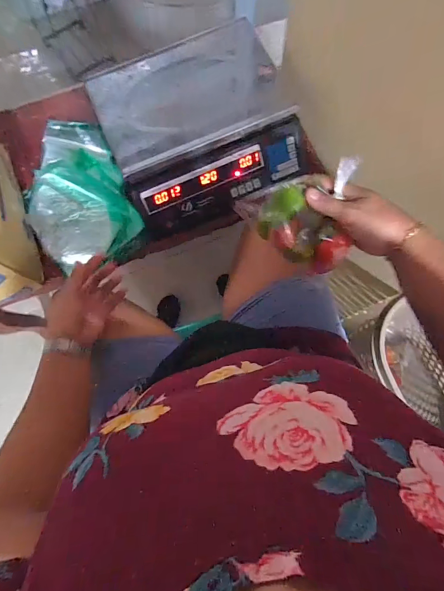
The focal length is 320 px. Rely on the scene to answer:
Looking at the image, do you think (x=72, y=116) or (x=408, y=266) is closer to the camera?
(x=408, y=266)

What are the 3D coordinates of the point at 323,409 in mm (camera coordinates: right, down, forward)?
(68, 76, 212)

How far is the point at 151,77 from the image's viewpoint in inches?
23.93

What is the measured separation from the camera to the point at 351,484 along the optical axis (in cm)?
16.8

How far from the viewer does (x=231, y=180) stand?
61.2 cm

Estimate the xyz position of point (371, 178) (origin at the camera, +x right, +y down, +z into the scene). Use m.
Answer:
(0.291, -0.228, 0.616)

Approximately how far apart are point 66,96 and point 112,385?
0.73m

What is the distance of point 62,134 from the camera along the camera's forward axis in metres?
0.68

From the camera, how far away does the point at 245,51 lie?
63.2cm

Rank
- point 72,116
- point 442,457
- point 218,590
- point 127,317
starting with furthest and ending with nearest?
point 72,116, point 127,317, point 442,457, point 218,590

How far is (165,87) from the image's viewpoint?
2.007 ft

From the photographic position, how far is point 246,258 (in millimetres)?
563

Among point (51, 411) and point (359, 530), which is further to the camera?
point (51, 411)

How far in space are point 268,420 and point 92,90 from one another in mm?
651

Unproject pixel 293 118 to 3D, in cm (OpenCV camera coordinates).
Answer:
(13.2, -32.8, 58.7)

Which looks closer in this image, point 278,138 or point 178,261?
point 278,138

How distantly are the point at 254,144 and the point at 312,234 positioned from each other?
30.5 centimetres

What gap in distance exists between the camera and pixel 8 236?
525mm

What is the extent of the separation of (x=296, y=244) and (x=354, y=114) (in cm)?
38.7

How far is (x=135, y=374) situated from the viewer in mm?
476

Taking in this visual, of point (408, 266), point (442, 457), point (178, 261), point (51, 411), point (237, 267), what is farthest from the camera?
point (178, 261)

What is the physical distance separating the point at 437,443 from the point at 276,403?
3.75 inches

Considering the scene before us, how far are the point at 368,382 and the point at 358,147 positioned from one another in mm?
537
